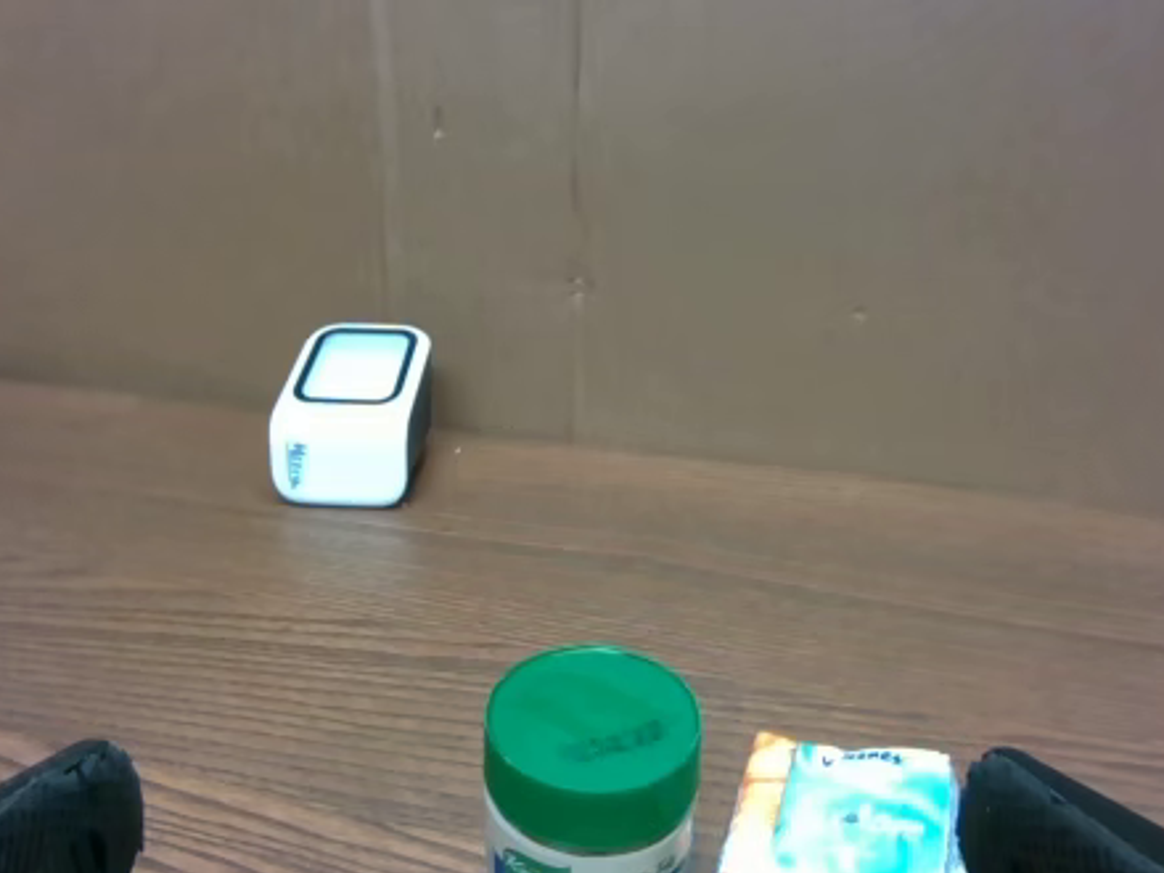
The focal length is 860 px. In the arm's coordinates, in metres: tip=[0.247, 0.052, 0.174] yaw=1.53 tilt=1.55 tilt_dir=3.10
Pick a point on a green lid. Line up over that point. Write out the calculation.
Green lid: at (596, 728)
Going straight down, the gripper lands: below the picture
Error right in the picture ≈ 0.013 m
Error up in the picture ≈ 0.126 m
Picture right, in the arm's axes = (cos(yaw), sin(yaw)) = (cos(1.53), sin(1.53)) = (0.041, 0.999)
Picture up, in the arm's axes = (-sin(yaw), cos(yaw)) = (-0.999, 0.041)
Move = error right × picture right + error up × picture up = 0.013 × (0.041, 0.999) + 0.126 × (-0.999, 0.041) = (-0.125, 0.018) m
Target = tip + move = (0.247, 0.052) + (-0.125, 0.018) = (0.122, 0.070) m
Distance to move = √((-0.125)² + 0.018²) = 0.126 m
Already lined up (within 0.02 m)? 0.126 ≥ 0.02, so no
